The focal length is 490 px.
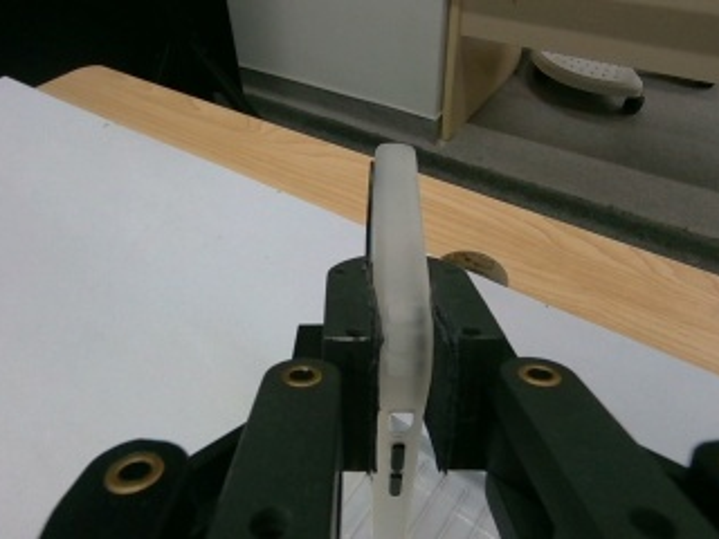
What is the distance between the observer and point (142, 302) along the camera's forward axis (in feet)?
0.95

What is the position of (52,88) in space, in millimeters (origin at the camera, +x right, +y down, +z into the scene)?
(-350, -206, 546)

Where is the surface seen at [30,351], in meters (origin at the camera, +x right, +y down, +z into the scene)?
(-0.184, 0.046, 0.268)

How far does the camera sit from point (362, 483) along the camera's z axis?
20.6cm

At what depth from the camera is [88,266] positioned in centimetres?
31.4

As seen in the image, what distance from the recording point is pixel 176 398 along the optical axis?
244 mm

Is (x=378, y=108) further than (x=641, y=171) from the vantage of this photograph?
Yes

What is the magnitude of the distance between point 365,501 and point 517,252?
0.658 ft

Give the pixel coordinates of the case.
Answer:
[398, 279]

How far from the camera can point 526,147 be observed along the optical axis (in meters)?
1.48

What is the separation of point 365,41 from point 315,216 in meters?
1.25

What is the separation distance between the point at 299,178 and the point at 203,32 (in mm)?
1234

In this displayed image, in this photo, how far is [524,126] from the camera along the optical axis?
5.100 feet

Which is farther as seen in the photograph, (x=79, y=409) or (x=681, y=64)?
(x=681, y=64)

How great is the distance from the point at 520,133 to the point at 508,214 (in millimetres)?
1292

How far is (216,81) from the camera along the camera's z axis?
1.48m

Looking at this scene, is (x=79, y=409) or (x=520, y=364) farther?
(x=79, y=409)

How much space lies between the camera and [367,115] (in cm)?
159.8
